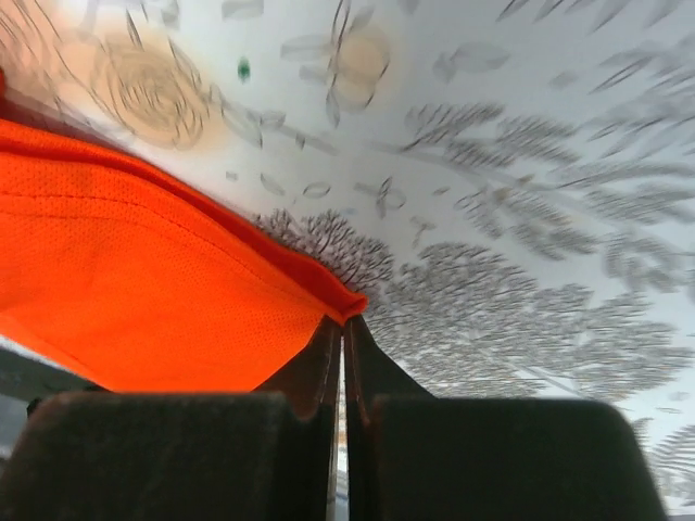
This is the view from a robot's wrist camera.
1. i need the depth for the spot at [201, 426]
1. 1 centimetre
2. 3 centimetres
3. 2 centimetres
2
2. Depth reading at the spot at [239, 344]?
1. 16 centimetres
2. 9 centimetres
3. 29 centimetres
4. 51 centimetres
1
3. Which of these two is further from the camera: the spot at [391, 71], the spot at [361, 329]?
1. the spot at [361, 329]
2. the spot at [391, 71]
1
4. Work out which of the spot at [598, 321] and the spot at [180, 366] is closer to the camera.
1. the spot at [180, 366]
2. the spot at [598, 321]
2
